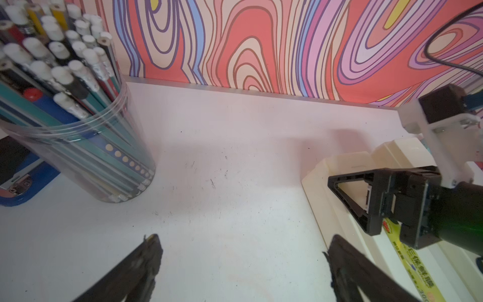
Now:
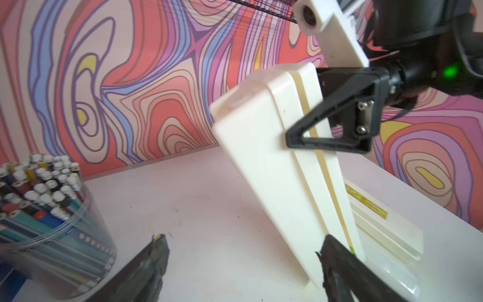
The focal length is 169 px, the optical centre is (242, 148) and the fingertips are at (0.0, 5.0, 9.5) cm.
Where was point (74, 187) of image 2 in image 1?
[95, 72]
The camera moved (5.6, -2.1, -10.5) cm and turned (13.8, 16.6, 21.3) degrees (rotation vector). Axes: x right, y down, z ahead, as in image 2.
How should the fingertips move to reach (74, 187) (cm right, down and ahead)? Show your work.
Same point in image 1: (95, 72)
Lens distortion: small
With the camera's turn undone = (95, 72) rotated by (-13.8, -16.6, -21.3) degrees = (-31, 184)
Disparity in x = -31 - 74 = -105 px
Pixels from centre = -31 - 242 = -273 px
Depth = (focal length * move right - pixels from centre * move ahead) / disparity = (169 * 5.6 - (-273) * (-10.5)) / (-105) = (946.4 - 2866.5) / (-105) = -1920.1 / (-105) = 18.3 cm
Right of the camera ≈ -18.3 cm
Down from the camera ≈ 4.0 cm
Offset = (right, down, depth) - fingertips = (-18.3, 4.0, 18.3) - (0.0, 5.0, 9.5) = (-18.3, -1.0, 8.8) cm
Is that point where the fingertips would close? no
